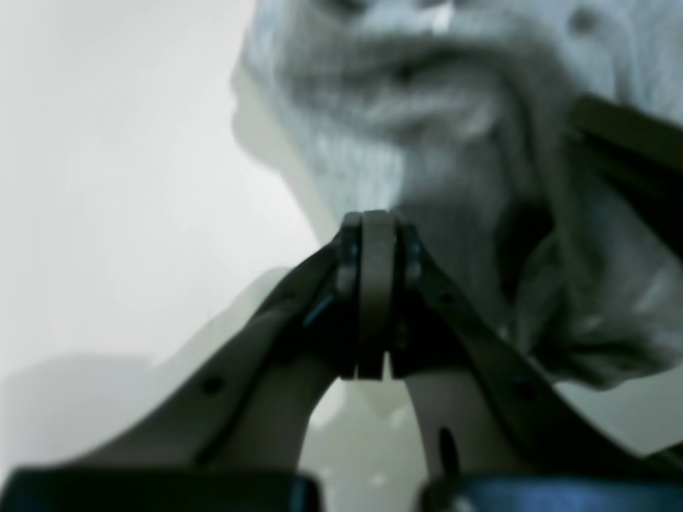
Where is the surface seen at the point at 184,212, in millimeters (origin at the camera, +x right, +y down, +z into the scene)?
(-69, -19, 178)

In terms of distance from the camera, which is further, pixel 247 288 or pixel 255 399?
pixel 247 288

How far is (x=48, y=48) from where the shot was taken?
0.17 m

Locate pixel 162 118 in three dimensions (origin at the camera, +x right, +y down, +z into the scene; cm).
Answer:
(-7.7, -6.0, 17.7)

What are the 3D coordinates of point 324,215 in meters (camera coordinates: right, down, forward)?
(-0.008, -0.020, 0.195)

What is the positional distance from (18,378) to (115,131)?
10.6cm

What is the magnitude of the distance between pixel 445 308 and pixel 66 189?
0.534 ft

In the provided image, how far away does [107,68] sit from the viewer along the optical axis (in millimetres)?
172

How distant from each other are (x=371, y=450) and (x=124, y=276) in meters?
0.14

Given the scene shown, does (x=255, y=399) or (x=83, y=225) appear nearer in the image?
(x=255, y=399)

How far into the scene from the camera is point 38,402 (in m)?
0.16

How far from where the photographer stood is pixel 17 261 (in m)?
0.16

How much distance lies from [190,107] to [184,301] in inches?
3.42

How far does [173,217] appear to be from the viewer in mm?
177

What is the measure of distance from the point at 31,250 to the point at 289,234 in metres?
0.10

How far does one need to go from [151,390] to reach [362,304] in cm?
12.4

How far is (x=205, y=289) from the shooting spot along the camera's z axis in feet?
0.59

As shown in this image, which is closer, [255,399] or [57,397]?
[255,399]

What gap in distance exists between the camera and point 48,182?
16.5 cm

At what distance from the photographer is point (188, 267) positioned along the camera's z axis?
0.18 meters

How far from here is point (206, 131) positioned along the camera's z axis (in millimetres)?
181
